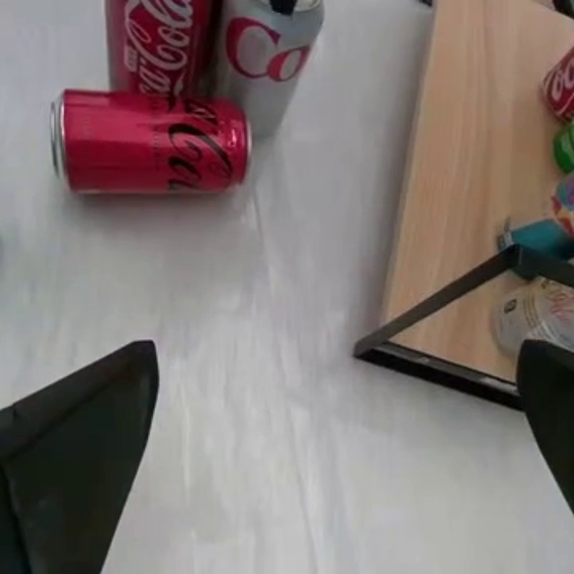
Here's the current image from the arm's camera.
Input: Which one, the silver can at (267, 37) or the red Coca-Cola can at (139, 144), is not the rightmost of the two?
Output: the red Coca-Cola can
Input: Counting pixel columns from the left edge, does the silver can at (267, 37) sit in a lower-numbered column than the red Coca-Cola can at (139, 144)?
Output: no
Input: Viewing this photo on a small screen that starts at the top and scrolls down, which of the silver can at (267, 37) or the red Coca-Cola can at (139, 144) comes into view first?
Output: the silver can
